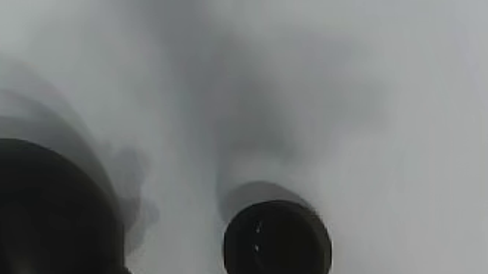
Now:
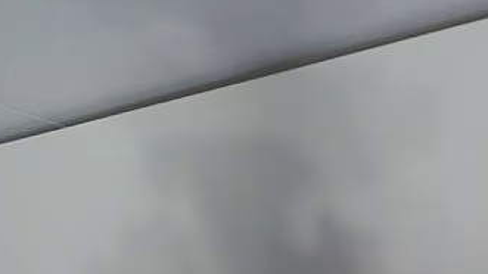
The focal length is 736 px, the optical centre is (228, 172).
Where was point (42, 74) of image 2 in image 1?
out of view
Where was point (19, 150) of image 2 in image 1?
out of view
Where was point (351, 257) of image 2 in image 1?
out of view
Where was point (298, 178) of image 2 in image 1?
out of view
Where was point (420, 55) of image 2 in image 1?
out of view
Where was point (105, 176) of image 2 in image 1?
out of view
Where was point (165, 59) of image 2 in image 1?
out of view
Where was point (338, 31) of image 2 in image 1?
out of view
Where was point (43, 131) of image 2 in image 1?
out of view
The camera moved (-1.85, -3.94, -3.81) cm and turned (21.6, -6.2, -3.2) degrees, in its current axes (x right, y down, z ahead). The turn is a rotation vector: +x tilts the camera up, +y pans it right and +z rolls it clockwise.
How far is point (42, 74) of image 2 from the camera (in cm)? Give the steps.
Match in image 1: out of view, so can't triangulate
Depth ≈ 45.2 cm
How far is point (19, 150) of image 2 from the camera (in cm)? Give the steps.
Match in image 1: out of view, so can't triangulate
Depth ≈ 55.7 cm
